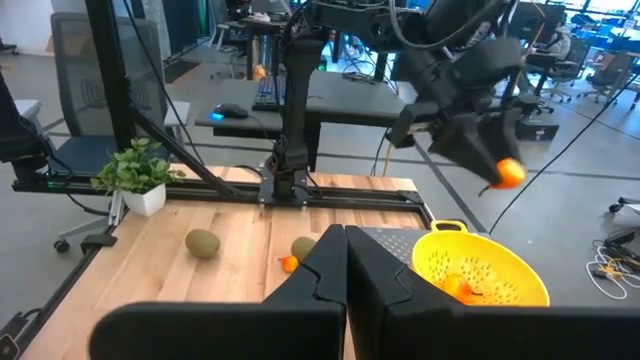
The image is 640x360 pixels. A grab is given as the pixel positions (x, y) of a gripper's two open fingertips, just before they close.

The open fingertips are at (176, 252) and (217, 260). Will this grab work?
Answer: No

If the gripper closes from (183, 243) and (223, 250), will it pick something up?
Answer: Yes

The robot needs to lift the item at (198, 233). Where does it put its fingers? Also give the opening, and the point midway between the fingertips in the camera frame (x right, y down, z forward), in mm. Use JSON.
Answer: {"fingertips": [[181, 246], [223, 249]], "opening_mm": 83, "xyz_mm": [-231, 135, 654]}

